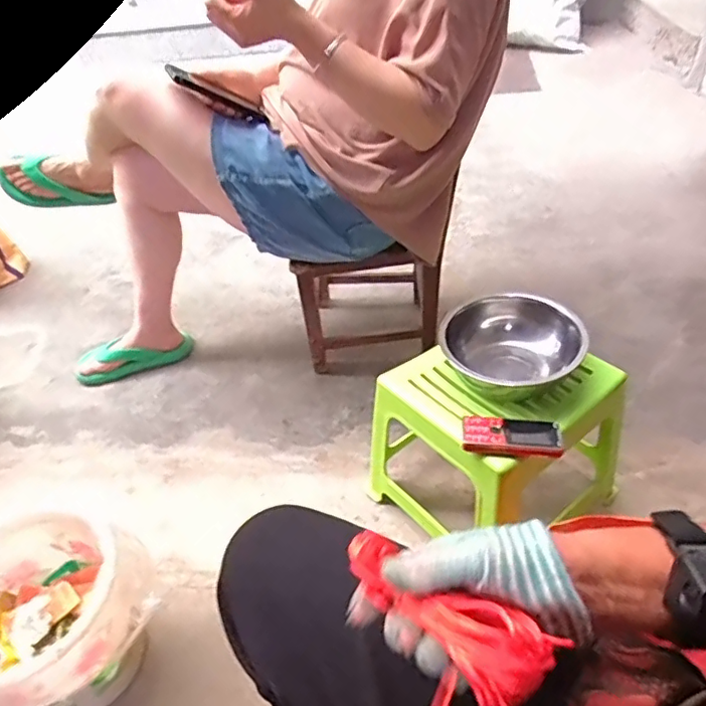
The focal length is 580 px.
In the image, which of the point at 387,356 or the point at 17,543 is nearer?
the point at 17,543

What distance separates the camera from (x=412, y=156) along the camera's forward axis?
89.3 centimetres

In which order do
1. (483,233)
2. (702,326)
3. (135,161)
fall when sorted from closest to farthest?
(135,161)
(702,326)
(483,233)

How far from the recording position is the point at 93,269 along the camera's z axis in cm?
168.9

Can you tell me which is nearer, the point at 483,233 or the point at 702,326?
the point at 702,326

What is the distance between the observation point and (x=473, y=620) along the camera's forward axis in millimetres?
339

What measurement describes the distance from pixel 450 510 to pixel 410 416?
0.909 feet

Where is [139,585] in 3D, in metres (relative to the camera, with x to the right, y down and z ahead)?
(-0.290, 0.316, 0.789)

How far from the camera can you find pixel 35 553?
83.6 cm

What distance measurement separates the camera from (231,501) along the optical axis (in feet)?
3.558

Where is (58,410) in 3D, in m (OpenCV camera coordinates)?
(-0.656, 0.129, 1.297)

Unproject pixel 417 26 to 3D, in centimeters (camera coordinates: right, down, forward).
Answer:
(8.7, -43.5, 77.6)

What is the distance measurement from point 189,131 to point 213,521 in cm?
67.0

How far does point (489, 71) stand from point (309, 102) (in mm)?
287

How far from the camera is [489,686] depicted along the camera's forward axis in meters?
0.313

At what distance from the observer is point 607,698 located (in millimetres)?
343

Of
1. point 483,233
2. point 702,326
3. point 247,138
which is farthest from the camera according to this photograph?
point 483,233

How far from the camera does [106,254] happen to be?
5.553ft

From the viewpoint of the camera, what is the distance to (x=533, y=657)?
31.7 cm

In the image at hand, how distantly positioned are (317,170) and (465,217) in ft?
2.604

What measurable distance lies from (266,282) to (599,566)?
1318 millimetres

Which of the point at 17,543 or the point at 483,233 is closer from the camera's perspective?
the point at 17,543

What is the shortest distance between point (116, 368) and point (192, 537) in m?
0.503
